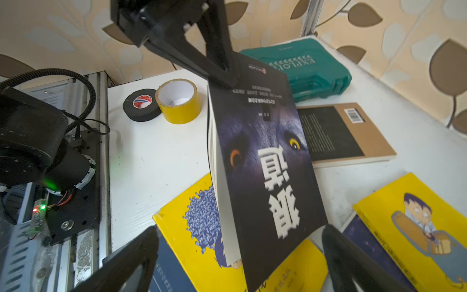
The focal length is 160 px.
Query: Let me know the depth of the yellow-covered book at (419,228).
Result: 231 mm
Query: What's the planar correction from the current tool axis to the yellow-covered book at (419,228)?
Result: 256 mm right; 117 mm down
